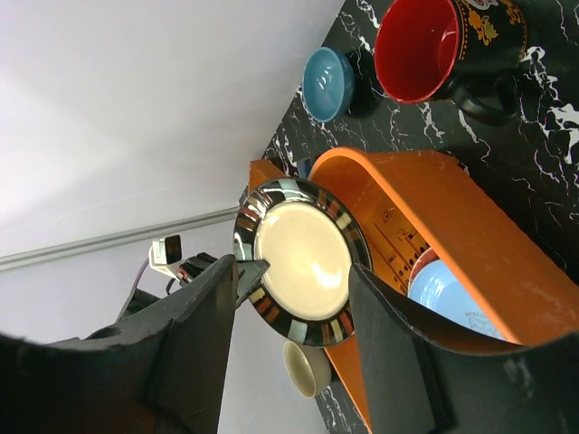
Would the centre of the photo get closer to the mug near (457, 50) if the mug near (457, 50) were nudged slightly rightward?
no
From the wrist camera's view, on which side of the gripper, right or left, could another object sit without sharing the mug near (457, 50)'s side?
left
